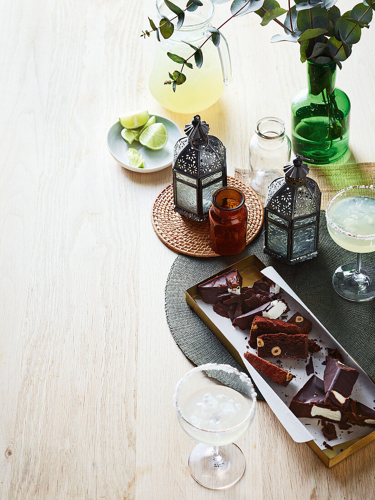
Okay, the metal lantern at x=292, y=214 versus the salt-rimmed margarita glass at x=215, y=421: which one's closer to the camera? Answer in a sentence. In this photo, of the metal lantern at x=292, y=214 and the salt-rimmed margarita glass at x=215, y=421, the one closer to the camera is the salt-rimmed margarita glass.
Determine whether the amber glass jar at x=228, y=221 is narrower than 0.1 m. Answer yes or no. yes
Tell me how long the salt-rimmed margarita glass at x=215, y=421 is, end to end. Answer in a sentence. A ruler laid along the salt-rimmed margarita glass at x=215, y=421 would read about 0.15 m.
